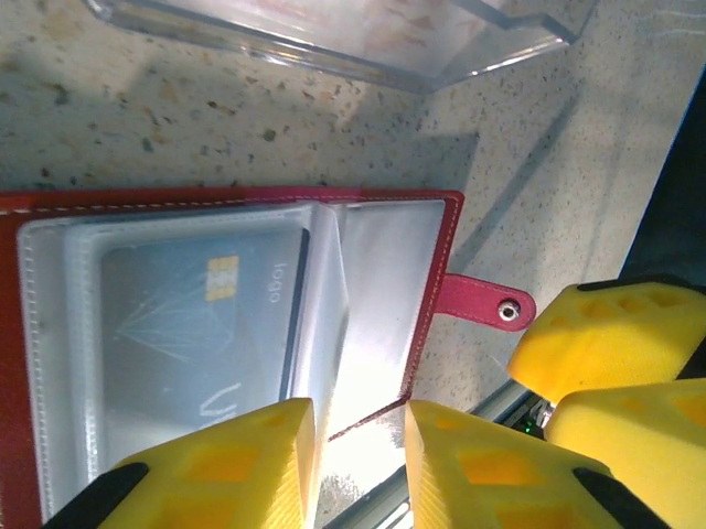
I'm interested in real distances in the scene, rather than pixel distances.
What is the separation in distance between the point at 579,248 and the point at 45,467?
37.9cm

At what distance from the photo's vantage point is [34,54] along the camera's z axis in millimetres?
72

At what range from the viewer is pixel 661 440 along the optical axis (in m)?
0.088

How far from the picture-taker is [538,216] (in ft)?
0.874

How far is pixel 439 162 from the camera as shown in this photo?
0.555ft

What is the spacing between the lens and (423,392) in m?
0.239

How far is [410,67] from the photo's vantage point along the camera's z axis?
132 millimetres

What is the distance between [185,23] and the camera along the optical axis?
0.282 ft

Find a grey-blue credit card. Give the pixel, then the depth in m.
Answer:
(188, 330), 0.099 m

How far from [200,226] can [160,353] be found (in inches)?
1.18

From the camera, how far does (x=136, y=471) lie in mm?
62

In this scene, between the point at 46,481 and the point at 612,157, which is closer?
the point at 46,481

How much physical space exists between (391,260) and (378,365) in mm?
47

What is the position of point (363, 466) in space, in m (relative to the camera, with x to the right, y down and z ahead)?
(0.005, 0.104, 0.220)

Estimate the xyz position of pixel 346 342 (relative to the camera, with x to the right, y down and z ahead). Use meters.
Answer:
(-0.002, 0.028, 0.152)

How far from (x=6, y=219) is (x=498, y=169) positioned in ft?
0.621

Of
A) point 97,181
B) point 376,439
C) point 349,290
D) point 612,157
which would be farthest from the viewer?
point 612,157

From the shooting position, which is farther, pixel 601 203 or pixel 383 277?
pixel 601 203
